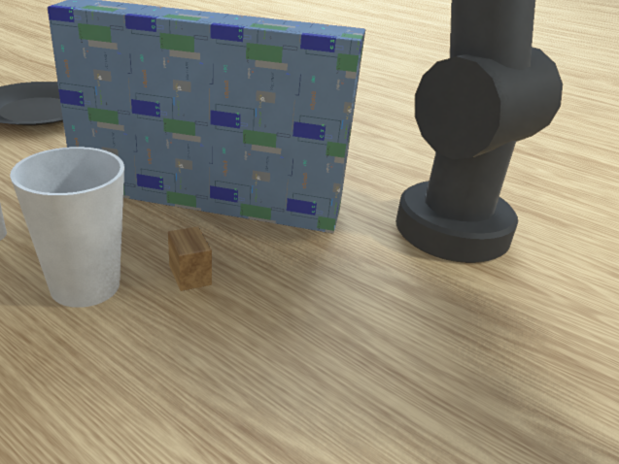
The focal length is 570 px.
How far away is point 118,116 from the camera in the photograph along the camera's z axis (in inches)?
22.56

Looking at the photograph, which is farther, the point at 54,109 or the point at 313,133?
the point at 54,109

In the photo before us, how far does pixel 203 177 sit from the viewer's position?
59.3cm

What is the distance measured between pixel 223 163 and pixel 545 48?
110.9 cm

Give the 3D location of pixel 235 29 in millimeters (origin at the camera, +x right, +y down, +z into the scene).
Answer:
(-67, -183, 509)

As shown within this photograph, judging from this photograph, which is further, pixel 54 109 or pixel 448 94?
pixel 54 109

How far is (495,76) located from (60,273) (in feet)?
1.28

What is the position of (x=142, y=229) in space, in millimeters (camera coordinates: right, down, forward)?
(-172, -3, 574)

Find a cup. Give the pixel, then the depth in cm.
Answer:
(74, 220), 41.1 cm

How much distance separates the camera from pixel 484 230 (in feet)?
1.86

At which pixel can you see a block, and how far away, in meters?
(189,258), 0.481 meters

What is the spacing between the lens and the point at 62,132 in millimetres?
759

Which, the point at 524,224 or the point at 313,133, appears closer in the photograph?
the point at 313,133

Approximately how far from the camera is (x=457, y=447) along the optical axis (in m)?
0.39

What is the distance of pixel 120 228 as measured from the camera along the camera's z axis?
457 mm

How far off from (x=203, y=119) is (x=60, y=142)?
0.28 metres

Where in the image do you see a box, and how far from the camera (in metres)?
(212, 106), 0.550 metres

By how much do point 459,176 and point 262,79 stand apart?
0.21 m

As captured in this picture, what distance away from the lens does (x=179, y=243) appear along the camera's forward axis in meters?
0.49

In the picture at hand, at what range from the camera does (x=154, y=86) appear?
1.803 feet
